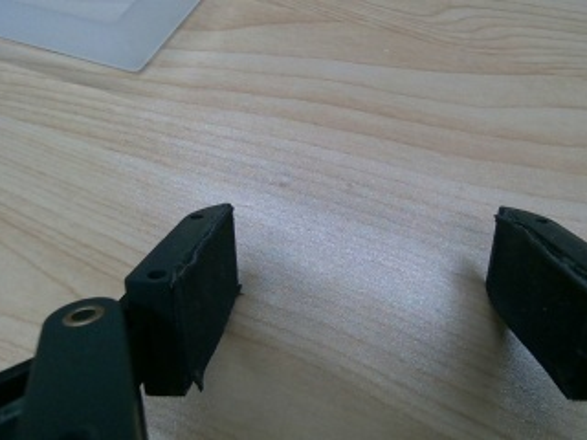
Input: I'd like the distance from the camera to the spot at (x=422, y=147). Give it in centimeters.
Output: roughly 12.5 cm
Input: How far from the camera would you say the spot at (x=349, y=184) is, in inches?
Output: roughly 4.8 in
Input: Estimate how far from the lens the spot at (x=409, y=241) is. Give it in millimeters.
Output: roughly 110 mm
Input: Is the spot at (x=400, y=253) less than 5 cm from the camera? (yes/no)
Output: no
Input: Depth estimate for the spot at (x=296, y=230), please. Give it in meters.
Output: roughly 0.115 m
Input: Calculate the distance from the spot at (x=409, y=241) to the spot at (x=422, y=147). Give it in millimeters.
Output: roughly 34 mm
